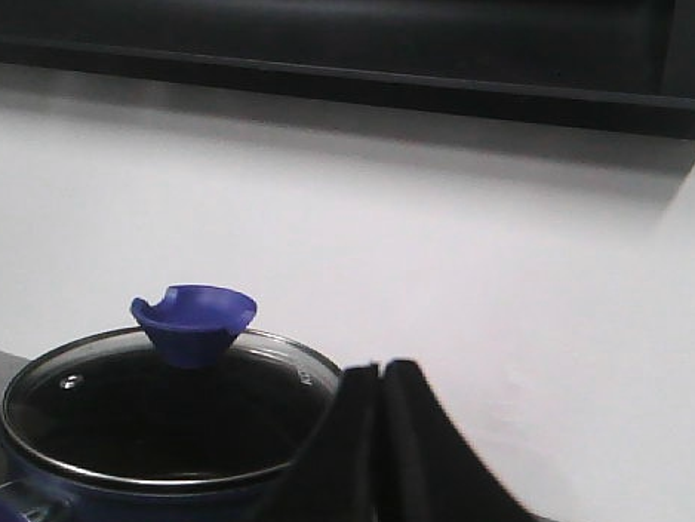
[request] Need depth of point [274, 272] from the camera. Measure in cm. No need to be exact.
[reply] 66 centimeters
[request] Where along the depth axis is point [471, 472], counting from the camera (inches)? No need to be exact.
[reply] 3 inches
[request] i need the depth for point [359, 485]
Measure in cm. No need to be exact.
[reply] 8 centimeters
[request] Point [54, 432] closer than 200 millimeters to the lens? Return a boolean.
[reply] False
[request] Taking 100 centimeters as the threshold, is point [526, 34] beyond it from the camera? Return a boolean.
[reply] False
